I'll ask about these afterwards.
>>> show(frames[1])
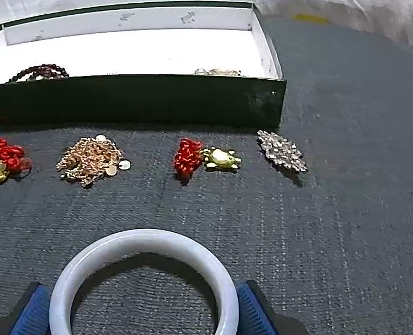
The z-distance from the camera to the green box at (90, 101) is 8 in.
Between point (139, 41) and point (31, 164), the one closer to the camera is point (31, 164).
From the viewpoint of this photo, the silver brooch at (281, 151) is 8 in away.
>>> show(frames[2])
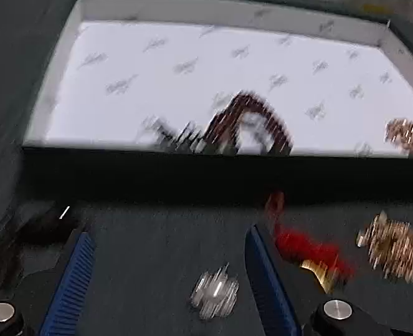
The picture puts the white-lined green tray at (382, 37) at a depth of 15 in.
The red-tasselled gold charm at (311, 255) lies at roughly 7 in from the camera.
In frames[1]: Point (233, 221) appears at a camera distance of 6 in.
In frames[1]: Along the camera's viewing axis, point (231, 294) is 5 in out.
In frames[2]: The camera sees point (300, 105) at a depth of 11 in.
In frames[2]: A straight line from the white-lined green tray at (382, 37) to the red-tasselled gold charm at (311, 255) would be 12 in long.
